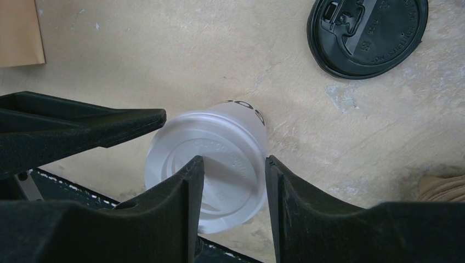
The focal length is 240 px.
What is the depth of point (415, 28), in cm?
18.3
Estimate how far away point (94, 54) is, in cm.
27.1
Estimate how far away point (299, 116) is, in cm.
24.7
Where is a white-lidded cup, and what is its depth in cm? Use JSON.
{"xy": [218, 133], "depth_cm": 14.5}
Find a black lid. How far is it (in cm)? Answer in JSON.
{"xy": [365, 33], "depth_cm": 19.1}
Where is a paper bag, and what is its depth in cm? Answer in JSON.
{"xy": [21, 49], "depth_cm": 25.9}
